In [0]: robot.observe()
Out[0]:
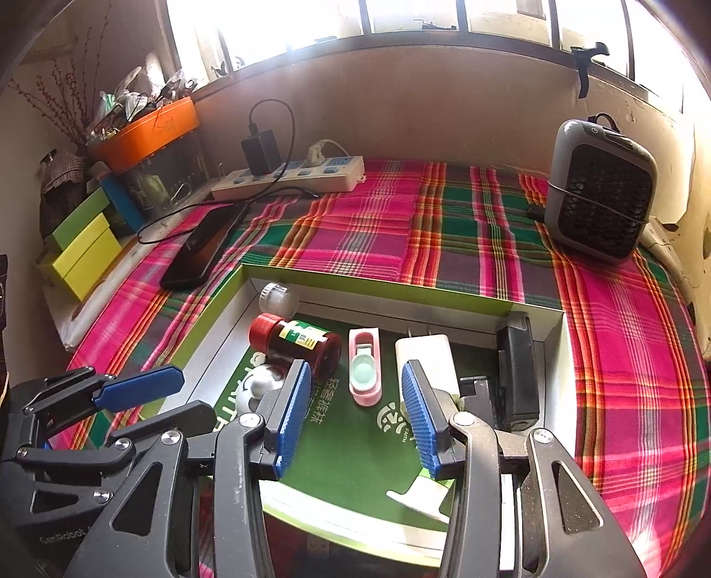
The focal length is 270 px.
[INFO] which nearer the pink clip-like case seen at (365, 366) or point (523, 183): the pink clip-like case seen at (365, 366)
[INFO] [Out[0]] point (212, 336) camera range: 188 mm
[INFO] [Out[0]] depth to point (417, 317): 178 mm
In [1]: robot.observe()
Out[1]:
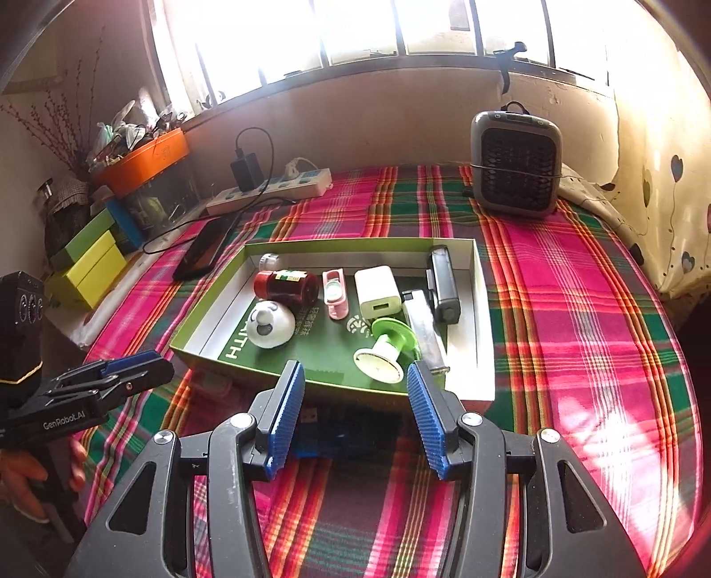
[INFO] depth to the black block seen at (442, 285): 198 mm
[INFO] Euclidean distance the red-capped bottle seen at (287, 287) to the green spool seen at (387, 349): 107 mm
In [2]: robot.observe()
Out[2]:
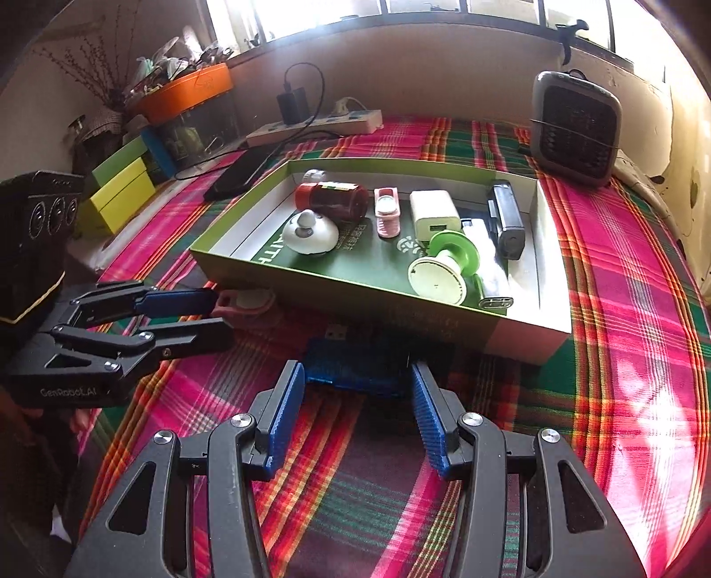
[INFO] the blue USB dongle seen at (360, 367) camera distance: 129 mm
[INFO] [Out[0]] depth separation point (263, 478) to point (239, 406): 77 mm
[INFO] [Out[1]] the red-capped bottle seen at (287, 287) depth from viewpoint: 229 mm
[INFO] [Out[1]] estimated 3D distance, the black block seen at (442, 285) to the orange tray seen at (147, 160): 601 mm
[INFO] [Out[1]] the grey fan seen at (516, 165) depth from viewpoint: 252 mm
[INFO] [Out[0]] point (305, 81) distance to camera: 338 mm
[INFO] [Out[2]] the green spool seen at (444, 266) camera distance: 129 mm
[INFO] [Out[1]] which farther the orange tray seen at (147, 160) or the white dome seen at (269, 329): the orange tray
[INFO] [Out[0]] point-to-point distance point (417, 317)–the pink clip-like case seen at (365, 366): 53 mm
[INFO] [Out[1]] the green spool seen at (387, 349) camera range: 169 mm
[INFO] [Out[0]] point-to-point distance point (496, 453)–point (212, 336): 196 mm
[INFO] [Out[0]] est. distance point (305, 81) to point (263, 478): 493 mm
